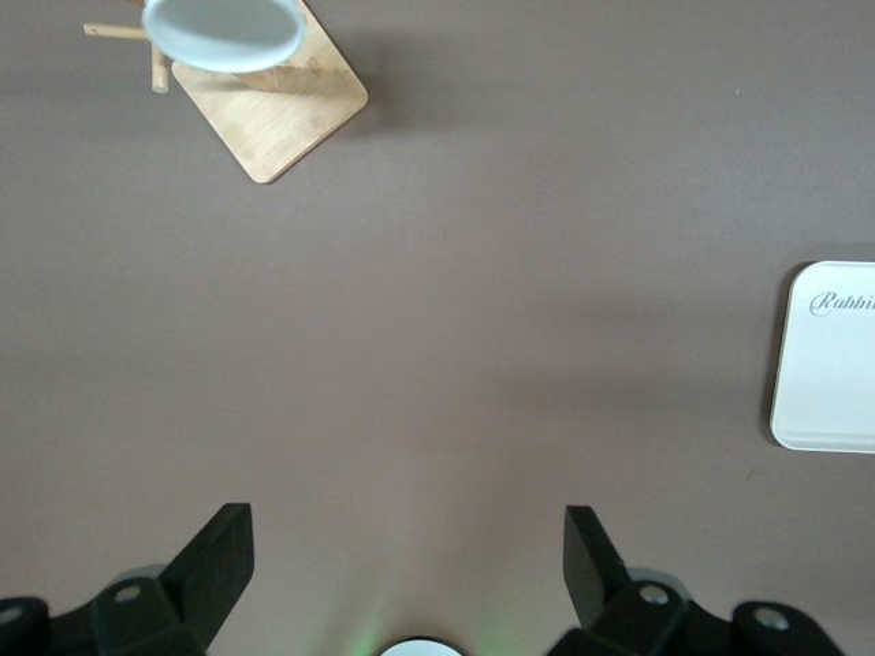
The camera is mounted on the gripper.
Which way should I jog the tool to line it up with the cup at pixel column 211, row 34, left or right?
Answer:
Left.
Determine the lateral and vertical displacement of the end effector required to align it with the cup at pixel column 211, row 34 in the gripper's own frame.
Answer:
Left: 132 millimeters; up: 231 millimeters.
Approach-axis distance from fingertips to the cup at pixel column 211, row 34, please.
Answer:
~179 millimeters.
